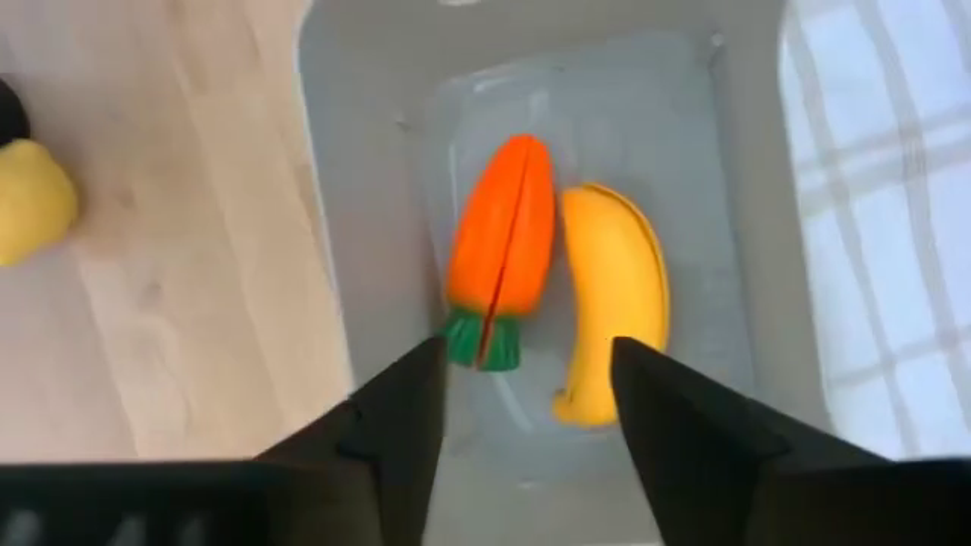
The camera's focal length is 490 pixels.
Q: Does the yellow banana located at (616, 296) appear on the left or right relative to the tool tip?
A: Should be right.
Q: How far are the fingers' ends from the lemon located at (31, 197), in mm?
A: Something like 262 millimetres.
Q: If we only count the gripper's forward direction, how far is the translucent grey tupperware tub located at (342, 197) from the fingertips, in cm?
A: Around 6.2 centimetres to go.
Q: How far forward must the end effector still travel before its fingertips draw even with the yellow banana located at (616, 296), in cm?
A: 6.6 centimetres more.
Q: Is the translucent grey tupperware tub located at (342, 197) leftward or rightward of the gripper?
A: Easy: left.
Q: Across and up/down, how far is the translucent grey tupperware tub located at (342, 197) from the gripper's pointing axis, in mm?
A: Move 58 millimetres to the left and 25 millimetres up.
